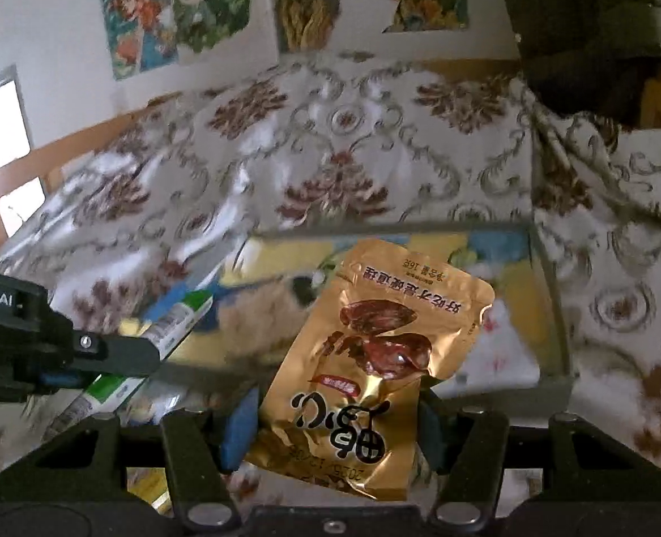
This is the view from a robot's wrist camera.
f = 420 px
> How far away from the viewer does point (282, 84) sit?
That's 78.1 cm.
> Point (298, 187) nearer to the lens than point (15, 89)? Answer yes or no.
Yes
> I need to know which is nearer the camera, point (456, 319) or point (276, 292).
Point (456, 319) is closest.
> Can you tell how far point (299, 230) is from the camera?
I'd estimate 52.3 cm.
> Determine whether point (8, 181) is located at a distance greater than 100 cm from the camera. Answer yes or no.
No
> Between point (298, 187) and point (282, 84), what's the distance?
They're about 28.4 cm apart.
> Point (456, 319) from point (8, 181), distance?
About 79.9 cm, straight-line.
